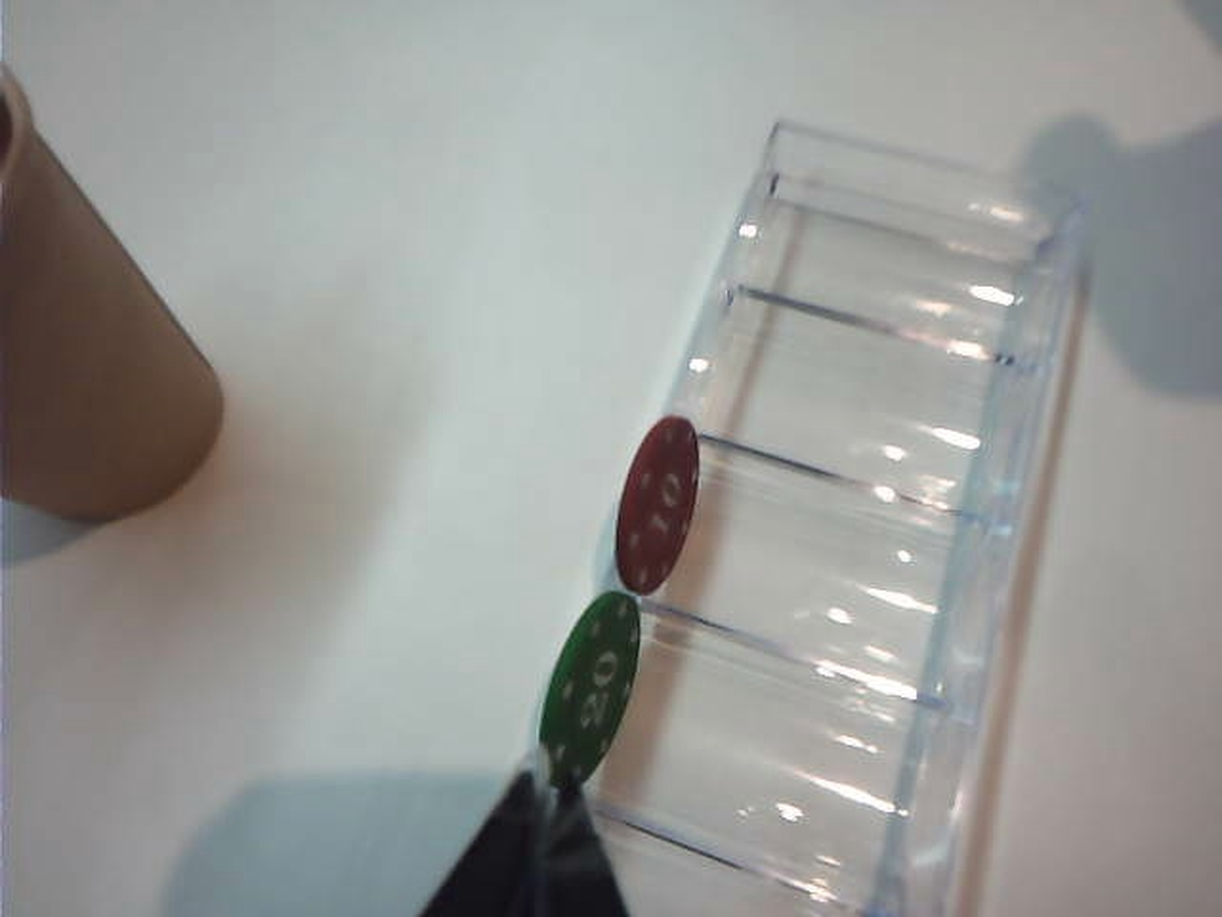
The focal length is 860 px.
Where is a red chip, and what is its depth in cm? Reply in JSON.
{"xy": [659, 488], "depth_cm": 17.4}
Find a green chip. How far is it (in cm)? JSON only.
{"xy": [596, 667], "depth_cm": 16.3}
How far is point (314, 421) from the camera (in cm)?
21.7
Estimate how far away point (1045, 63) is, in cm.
24.7
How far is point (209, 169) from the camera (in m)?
0.250
